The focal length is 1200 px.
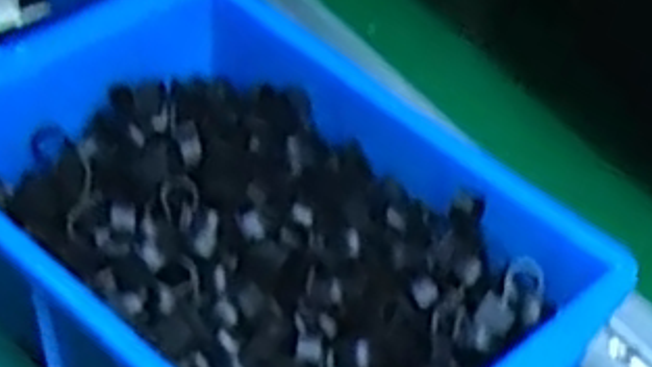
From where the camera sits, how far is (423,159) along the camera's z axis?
0.401 m

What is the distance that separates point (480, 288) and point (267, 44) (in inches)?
5.05

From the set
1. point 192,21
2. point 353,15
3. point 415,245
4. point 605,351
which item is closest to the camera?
point 415,245

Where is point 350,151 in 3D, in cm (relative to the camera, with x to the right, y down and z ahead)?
(0.9, -1.1, 41.4)

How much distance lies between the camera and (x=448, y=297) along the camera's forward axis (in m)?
0.363

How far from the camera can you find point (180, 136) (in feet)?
1.381

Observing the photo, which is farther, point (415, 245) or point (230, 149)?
point (230, 149)

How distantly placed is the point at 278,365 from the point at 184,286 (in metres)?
0.041

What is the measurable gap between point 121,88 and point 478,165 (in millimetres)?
131

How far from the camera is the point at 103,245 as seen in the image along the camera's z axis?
0.367 meters

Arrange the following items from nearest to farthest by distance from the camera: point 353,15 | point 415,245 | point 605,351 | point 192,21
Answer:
point 415,245 → point 605,351 → point 192,21 → point 353,15

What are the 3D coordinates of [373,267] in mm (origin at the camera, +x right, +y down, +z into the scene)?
(14, 25, 359)

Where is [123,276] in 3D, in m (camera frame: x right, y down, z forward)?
(-0.058, 0.027, 0.351)

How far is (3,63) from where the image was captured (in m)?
0.413

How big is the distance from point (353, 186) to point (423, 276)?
4.7 centimetres

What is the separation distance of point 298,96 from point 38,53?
0.089 m

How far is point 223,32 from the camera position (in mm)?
459

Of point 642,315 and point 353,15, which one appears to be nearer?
point 642,315

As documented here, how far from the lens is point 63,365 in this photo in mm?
387

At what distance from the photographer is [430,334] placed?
13.71 inches

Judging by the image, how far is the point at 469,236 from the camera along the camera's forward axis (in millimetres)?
379

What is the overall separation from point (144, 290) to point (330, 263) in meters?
0.054

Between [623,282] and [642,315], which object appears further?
[642,315]
